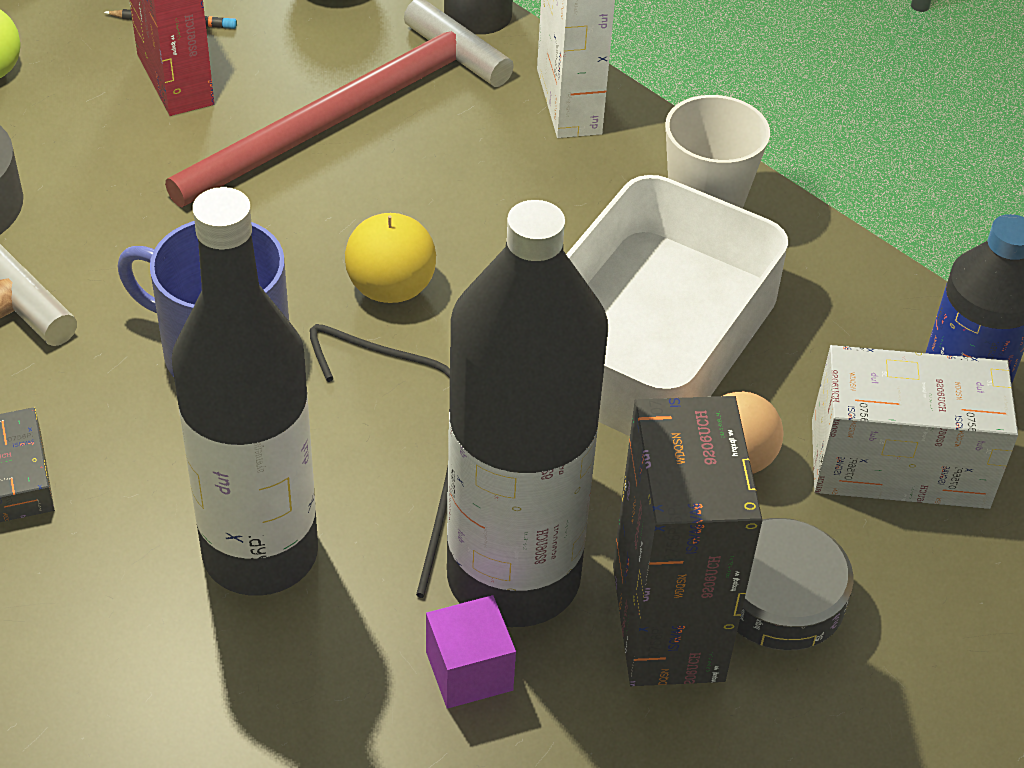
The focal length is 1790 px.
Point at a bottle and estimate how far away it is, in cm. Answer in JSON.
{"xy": [985, 299], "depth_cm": 119.2}
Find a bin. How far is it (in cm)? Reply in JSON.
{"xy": [676, 290], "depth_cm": 134.1}
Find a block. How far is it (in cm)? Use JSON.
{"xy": [470, 651], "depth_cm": 107.1}
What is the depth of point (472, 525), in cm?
107.4
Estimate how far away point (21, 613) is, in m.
1.129
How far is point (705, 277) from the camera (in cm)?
135.1
